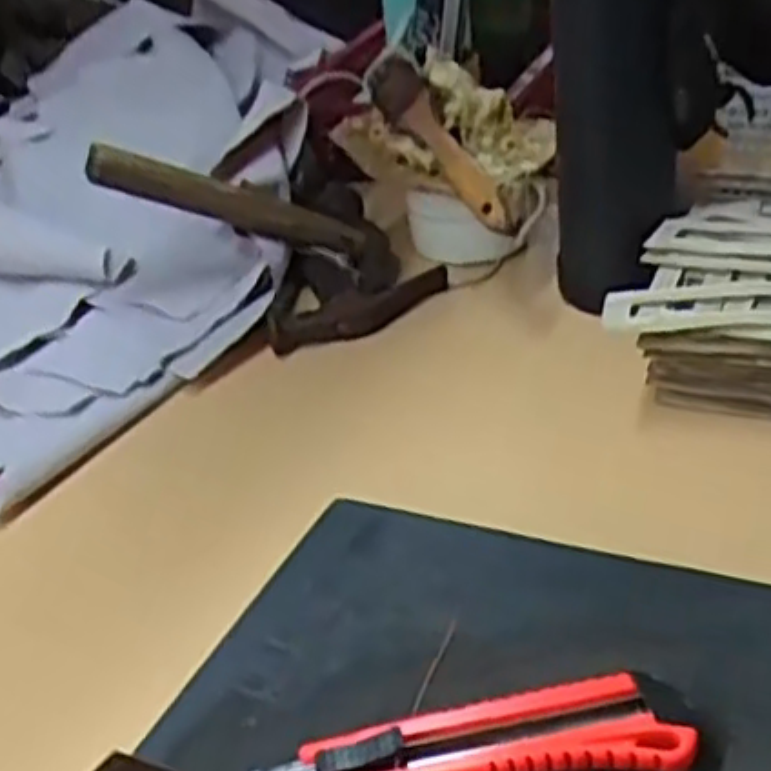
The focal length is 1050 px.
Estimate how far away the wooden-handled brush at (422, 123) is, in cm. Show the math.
Opposite edges: (380, 55), (504, 233)
Real span parallel to the image plane ≈ 13.7 cm
Span in pixels = √((504 − 380)² + (233 − 55)²) = 217 px
Distance = focal length × real span / span in pixels = 1050 × 13.7 / 217 = 66.3 cm
